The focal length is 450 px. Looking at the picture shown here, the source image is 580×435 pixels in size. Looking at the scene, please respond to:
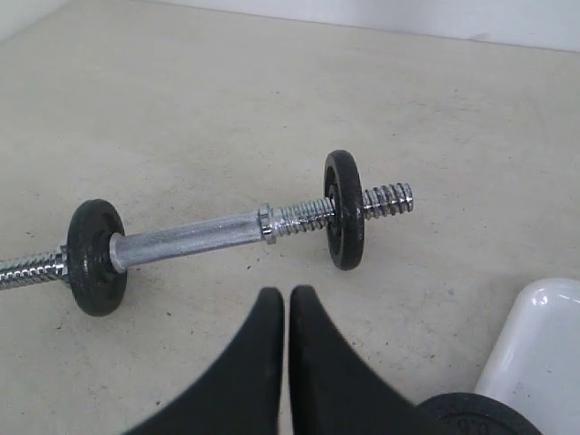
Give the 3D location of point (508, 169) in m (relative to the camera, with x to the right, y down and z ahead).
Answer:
(0.198, -0.044, 0.412)

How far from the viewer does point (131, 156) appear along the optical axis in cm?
53.3

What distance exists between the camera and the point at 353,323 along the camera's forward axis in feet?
1.114

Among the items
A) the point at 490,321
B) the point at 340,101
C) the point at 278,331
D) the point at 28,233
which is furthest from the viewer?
the point at 340,101

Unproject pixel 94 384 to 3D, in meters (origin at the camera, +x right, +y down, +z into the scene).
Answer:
(-0.146, 0.124, 0.345)

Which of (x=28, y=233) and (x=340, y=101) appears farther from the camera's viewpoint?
(x=340, y=101)

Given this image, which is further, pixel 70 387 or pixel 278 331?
pixel 70 387

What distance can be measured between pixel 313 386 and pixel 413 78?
1.710 feet

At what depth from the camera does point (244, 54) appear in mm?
656

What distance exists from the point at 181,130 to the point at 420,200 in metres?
0.306

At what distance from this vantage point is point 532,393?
0.933 feet

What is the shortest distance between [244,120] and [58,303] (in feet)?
0.922

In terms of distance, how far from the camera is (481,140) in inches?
17.48

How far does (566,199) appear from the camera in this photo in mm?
378

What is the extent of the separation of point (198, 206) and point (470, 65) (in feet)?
1.177

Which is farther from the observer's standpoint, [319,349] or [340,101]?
[340,101]

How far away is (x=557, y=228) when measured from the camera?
0.361 meters

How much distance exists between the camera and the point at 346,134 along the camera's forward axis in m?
0.488

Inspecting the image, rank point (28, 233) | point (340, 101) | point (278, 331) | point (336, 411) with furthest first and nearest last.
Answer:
point (340, 101) → point (28, 233) → point (278, 331) → point (336, 411)

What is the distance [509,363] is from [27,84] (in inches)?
30.03

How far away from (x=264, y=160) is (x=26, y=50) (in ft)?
2.005

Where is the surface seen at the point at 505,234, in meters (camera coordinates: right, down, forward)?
(0.173, 0.013, 0.367)

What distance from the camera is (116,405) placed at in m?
0.331
